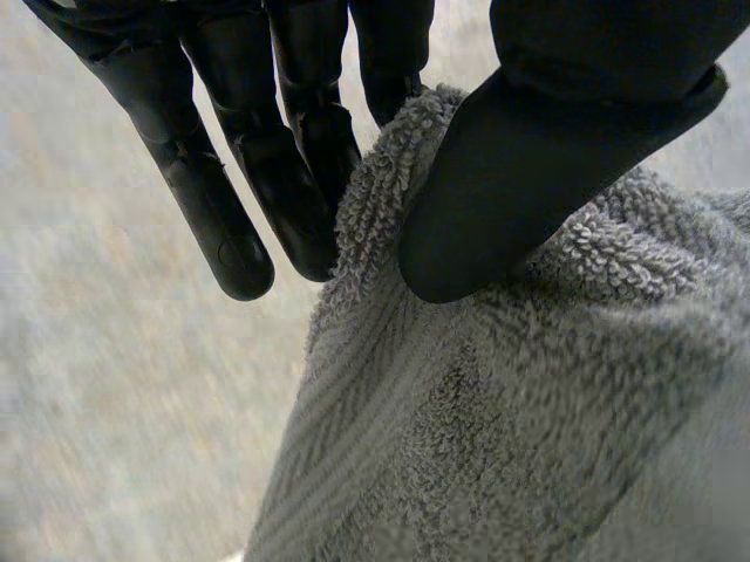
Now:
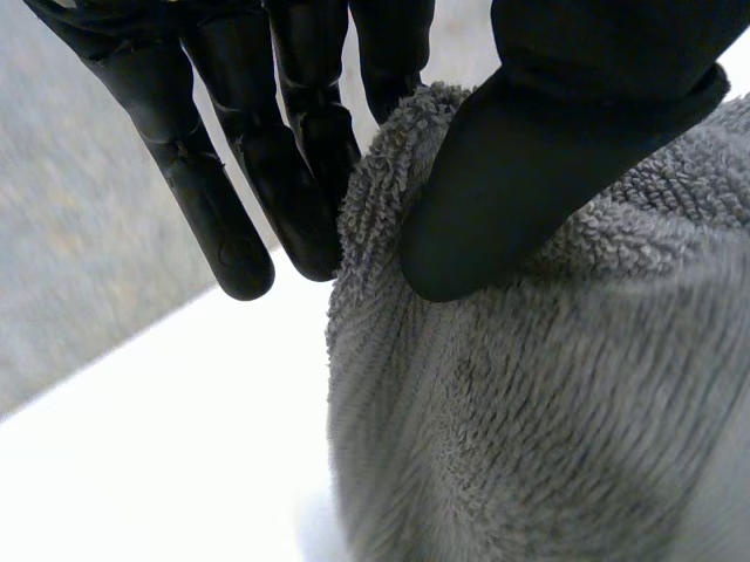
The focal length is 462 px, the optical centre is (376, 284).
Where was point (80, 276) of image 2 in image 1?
[212, 482]
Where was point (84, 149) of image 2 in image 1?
[240, 366]
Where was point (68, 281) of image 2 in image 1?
[201, 485]
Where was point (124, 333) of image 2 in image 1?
[239, 543]
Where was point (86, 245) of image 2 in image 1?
[223, 452]
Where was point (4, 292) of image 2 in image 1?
[148, 491]
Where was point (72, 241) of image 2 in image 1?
[212, 448]
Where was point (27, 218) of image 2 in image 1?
[182, 424]
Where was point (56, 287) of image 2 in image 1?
[190, 490]
